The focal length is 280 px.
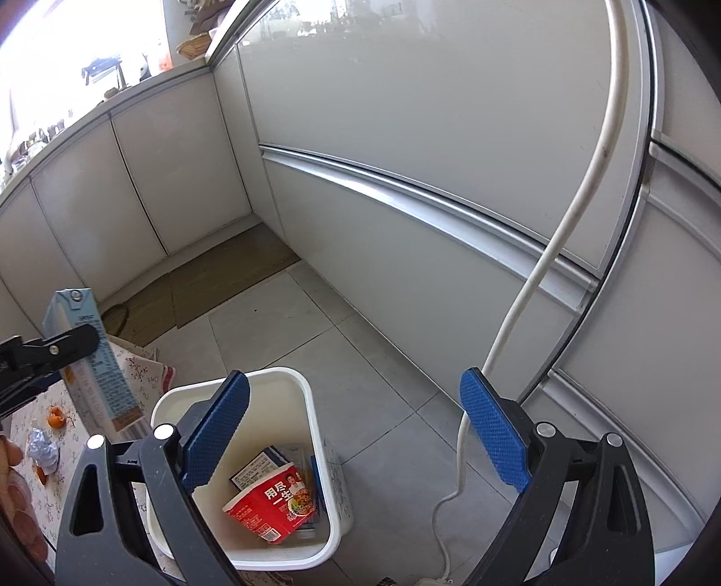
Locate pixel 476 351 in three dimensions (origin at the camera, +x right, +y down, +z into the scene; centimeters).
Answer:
(14.6, 6.4, 31.0)

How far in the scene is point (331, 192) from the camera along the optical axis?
41.9cm

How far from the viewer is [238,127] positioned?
67.9 cm

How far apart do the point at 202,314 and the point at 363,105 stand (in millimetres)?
772

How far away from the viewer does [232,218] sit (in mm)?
1034

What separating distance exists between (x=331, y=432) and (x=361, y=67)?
58.2cm

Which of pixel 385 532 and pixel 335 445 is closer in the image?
pixel 385 532

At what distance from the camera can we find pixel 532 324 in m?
0.215

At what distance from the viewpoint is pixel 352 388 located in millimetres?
564

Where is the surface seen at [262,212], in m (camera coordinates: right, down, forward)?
(-0.332, -0.305, 0.920)

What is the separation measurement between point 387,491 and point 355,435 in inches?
5.06

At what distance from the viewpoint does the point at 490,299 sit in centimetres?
25.1

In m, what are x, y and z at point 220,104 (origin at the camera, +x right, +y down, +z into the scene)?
(-0.486, -0.698, 0.730)

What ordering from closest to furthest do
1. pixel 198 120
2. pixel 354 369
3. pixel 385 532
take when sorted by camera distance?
1. pixel 385 532
2. pixel 354 369
3. pixel 198 120

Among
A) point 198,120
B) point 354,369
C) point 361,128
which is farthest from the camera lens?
point 198,120

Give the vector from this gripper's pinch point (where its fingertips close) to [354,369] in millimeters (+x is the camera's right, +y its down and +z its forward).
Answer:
(-3, 119, 466)

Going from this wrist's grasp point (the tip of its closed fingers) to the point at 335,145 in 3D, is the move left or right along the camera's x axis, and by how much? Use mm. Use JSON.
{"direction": "left", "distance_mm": 30}

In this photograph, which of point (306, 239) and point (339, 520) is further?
point (306, 239)

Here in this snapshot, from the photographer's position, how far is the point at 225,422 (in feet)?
0.271

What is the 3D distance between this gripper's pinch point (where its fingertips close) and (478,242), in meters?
0.173

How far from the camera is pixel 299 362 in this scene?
2.055 feet

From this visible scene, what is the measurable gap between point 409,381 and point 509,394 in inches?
11.29

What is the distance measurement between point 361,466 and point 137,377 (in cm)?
43.2

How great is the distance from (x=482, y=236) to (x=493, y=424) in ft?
0.617

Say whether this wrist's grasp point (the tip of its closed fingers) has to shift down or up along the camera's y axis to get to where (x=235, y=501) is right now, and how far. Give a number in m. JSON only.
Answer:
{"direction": "down", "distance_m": 0.240}

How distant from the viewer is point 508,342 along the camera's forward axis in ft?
0.838
